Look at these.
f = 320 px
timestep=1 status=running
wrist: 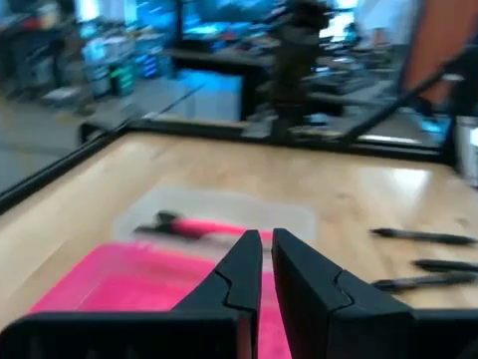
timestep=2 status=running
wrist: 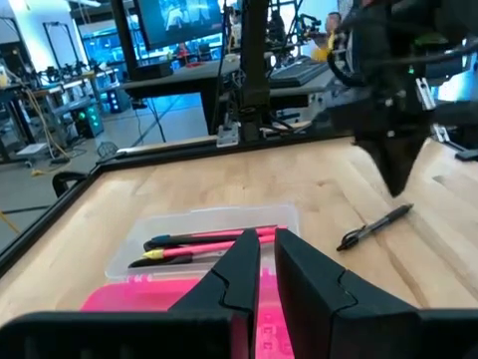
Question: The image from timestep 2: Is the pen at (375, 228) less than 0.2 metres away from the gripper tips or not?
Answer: no

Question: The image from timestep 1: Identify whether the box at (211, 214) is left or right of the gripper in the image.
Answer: left

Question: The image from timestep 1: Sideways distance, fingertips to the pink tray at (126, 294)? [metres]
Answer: left 0.112 metres

